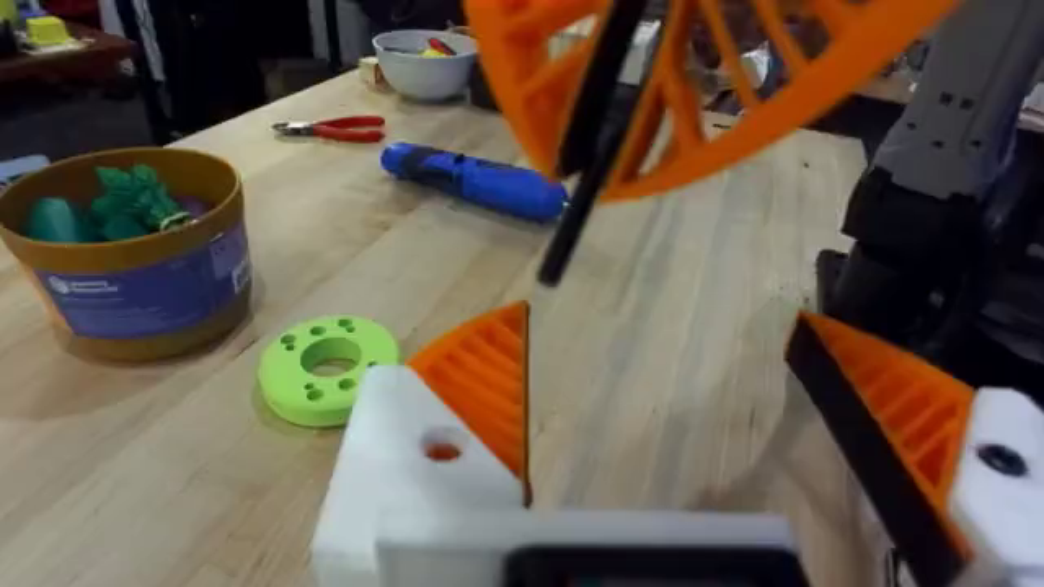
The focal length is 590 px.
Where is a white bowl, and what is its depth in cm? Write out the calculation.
Location: (426, 57)
Opposite edges: (379, 66), (472, 66)
Span in the image = 472 − 379 = 93 px
Physical span ≈ 12.6 cm
Distance = focal length × physical span ÷ span in the image = 590 × 12.6 ÷ 93 = 79.9 cm
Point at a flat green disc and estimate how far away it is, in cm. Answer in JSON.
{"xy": [328, 367], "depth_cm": 39.8}
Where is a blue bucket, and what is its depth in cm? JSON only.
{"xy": [132, 263], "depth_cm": 34.0}
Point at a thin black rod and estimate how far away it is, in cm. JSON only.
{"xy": [570, 232], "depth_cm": 12.7}
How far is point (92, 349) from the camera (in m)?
0.388
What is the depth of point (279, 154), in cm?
67.7
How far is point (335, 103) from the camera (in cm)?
82.6
